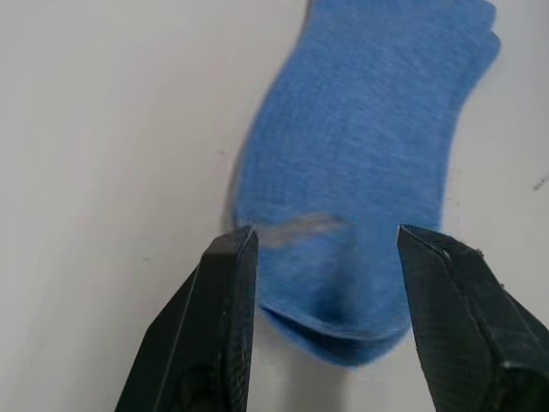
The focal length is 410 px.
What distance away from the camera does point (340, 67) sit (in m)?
0.170

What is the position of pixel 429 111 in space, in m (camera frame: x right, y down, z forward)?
(0.065, -0.040, 0.170)

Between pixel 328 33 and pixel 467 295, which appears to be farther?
pixel 328 33

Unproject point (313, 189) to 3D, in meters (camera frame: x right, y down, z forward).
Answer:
(0.013, -0.006, 0.140)

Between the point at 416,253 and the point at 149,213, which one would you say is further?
the point at 149,213

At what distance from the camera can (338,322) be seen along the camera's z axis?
4.63 inches

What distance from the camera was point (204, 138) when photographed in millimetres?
168

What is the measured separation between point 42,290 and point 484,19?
0.225 metres

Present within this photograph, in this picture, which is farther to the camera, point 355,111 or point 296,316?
point 355,111

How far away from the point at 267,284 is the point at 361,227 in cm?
3.7

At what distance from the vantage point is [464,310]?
2.50 inches

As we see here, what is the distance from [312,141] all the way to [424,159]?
1.77 inches

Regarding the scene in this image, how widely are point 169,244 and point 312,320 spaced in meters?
0.060

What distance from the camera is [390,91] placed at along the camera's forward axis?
16.8cm

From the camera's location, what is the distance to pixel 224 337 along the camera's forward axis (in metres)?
0.063

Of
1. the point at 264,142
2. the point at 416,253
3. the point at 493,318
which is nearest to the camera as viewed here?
the point at 493,318

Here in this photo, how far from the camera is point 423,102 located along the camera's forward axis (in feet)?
0.562

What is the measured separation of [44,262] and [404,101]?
0.490 ft

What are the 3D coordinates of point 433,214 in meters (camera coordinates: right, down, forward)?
(0.057, 0.003, 0.146)

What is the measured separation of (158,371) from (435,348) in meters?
0.049

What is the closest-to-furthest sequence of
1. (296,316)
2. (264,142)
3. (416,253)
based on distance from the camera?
(416,253), (296,316), (264,142)

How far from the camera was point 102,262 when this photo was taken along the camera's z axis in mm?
145

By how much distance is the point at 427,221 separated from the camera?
0.143 meters
